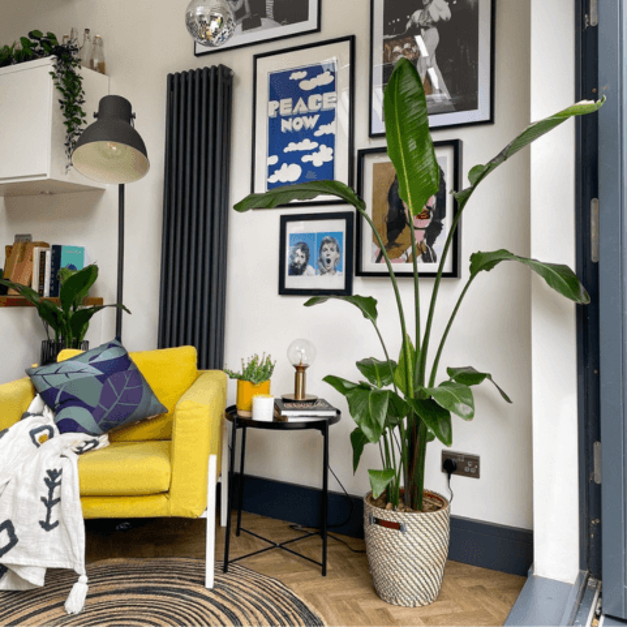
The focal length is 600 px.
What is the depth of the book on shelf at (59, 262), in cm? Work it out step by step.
Edge pixels: (59, 245), (57, 297)
Actual span: about 30.0 cm
Apparent span = sqrt((59 - 57)^2 + (297 - 245)^2) = 52 px
Depth = focal length * actual span / apparent span = 600 * 30.0 / 52 = 346.2 cm
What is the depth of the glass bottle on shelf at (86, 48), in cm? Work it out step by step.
Edge pixels: (88, 28), (84, 67)
Actual span: about 22.2 cm
Apparent span = sqrt((88 - 84)^2 + (67 - 28)^2) = 39 px
Depth = focal length * actual span / apparent span = 600 * 22.2 / 39 = 341.5 cm
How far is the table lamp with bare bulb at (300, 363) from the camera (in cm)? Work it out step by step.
Edge pixels: (300, 338), (300, 401)
Actual span: about 25.6 cm
Apparent span = 401 - 338 = 63 px
Depth = focal length * actual span / apparent span = 600 * 25.6 / 63 = 243.8 cm
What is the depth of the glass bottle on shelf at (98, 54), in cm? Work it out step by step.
Edge pixels: (99, 35), (97, 72)
Actual span: about 21.2 cm
Apparent span = sqrt((99 - 97)^2 + (72 - 35)^2) = 37 px
Depth = focal length * actual span / apparent span = 600 * 21.2 / 37 = 343.8 cm
